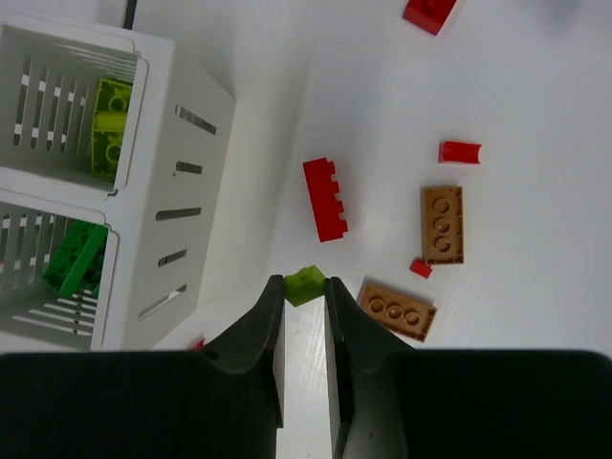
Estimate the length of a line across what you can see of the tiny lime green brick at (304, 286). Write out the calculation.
Physical span ≈ 1.1 cm
Endpoints: (298, 272), (310, 299)
Span in the image = sqrt((310 - 298)^2 + (299 - 272)^2) = 30 px
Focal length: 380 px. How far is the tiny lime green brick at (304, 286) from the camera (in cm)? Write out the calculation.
Depth = focal length * physical span / span in the image = 380 * 1.1 / 30 = 13.9 cm
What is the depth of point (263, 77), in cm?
31.4
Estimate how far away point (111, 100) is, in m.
0.275
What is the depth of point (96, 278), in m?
0.263
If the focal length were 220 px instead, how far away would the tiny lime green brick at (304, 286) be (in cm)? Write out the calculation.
Depth = focal length * physical span / span in the image = 220 * 1.1 / 30 = 8.1 cm
